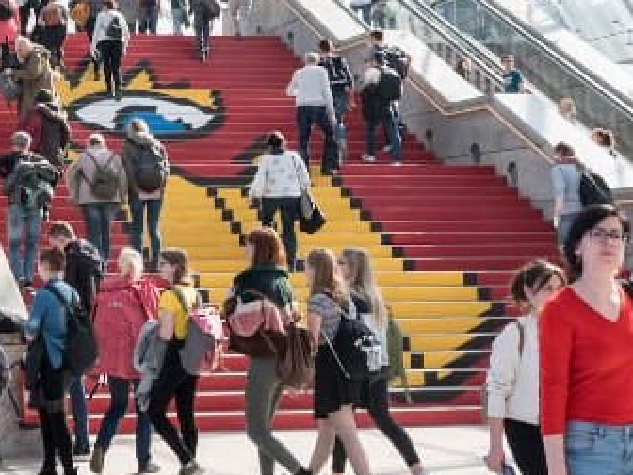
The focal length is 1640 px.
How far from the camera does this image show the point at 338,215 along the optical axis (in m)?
18.3

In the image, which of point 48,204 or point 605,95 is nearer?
point 48,204

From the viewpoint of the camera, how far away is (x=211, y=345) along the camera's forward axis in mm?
10152

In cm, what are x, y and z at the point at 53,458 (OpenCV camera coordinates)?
(-164, 139, 1030)

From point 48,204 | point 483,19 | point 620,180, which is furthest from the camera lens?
point 483,19

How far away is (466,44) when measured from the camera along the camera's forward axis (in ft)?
76.2

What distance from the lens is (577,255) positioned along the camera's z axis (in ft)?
17.0

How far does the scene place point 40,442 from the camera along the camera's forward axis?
1205 cm

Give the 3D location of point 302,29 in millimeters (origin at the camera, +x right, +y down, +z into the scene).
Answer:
(-222, -3282, 26098)

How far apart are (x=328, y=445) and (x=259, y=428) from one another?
431mm

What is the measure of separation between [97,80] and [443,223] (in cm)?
660

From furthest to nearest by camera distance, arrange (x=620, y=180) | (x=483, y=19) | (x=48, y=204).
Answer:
(x=483, y=19)
(x=620, y=180)
(x=48, y=204)

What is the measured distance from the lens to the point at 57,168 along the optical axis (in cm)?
1485

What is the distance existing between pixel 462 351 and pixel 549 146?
199 inches

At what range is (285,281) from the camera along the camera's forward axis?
9.72 metres

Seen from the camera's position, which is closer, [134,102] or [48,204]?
[48,204]

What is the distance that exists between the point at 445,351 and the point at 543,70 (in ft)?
25.7

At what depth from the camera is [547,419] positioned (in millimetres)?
5059

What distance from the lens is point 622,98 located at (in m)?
20.7

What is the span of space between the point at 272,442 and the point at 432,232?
907cm

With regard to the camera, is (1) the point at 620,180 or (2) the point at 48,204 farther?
(1) the point at 620,180

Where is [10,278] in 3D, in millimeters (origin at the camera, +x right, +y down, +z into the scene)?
(-2390, 328, 12775)

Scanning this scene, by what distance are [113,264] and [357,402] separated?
6713 mm
